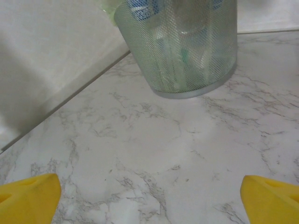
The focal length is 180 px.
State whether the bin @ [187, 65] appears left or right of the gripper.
right

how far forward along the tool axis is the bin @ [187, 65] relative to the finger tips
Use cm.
27.0

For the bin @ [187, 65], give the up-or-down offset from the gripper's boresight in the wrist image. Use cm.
up by 1.2

